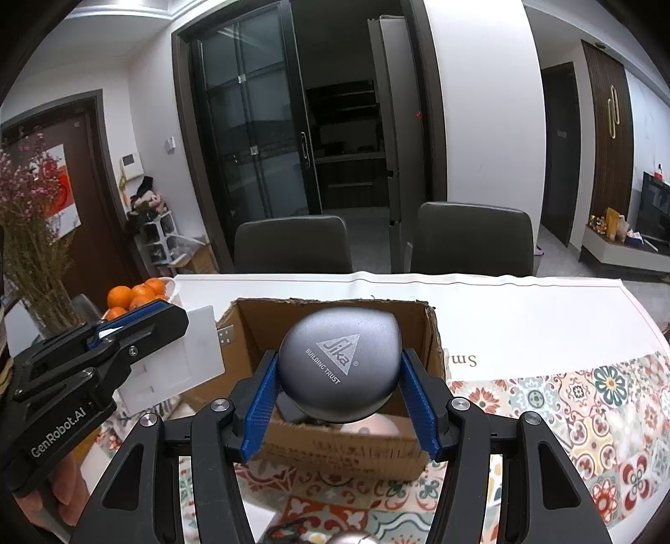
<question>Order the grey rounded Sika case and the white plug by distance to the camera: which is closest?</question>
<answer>the grey rounded Sika case</answer>
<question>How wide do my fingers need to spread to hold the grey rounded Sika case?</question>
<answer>50mm</answer>
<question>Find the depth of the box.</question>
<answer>174mm</answer>
